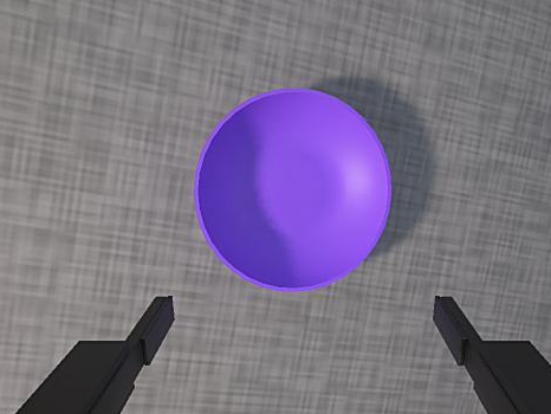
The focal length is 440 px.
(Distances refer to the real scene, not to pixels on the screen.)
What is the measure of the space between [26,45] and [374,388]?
15.17 inches

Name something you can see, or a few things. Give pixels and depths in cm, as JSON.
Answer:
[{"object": "bowl", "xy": [292, 189], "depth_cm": 35.6}]

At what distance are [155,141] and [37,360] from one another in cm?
18.5

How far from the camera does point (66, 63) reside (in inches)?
12.67

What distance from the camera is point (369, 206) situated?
350 millimetres

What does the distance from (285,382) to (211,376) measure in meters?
0.064

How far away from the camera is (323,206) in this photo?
362 mm

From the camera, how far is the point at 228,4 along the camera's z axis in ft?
1.114

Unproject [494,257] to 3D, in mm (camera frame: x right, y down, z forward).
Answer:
(208, 48, 403)

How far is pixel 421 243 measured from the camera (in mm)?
386

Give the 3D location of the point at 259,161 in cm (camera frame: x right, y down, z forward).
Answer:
(-1.2, -3.5, 34.9)

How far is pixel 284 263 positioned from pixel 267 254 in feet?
0.048

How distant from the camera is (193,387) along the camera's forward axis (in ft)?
1.170

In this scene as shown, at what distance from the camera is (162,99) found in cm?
33.6

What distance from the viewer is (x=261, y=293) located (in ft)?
1.186
